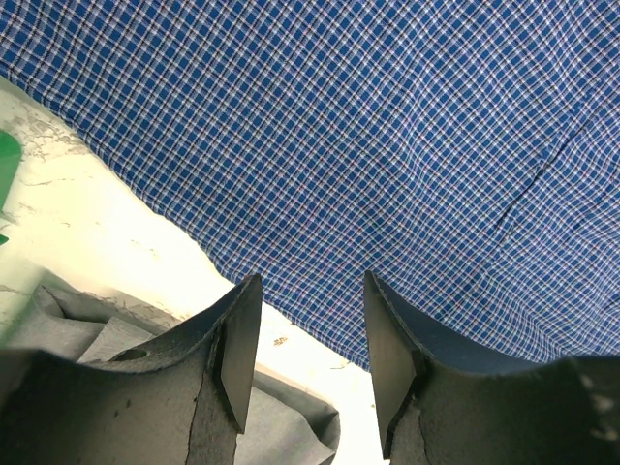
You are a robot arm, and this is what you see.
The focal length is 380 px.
Q1. What's the camera depth reading for the spot at (352,225)? In centimetres, please. Tell me briefly.
A1. Roughly 22.2 centimetres.

Q2. Compute the depth of the spot at (116,295) in camera coordinates. In centimetres, please. Answer in a sentence.
A2. I'd say 22.5 centimetres.

Q3. If I'm looking through this camera, how far away is the spot at (340,63)? In centimetres, please. Tell me briefly.
A3. Approximately 18.7 centimetres.

Q4. Calculate the distance from the spot at (503,110) to the spot at (340,63). In centimetres, please. Tell me briefly.
A4. Around 9.4 centimetres, point to point.

Q5. Need depth of the spot at (453,240) from the camera. In centimetres, please. Tell me briefly.
A5. Approximately 23.4 centimetres.

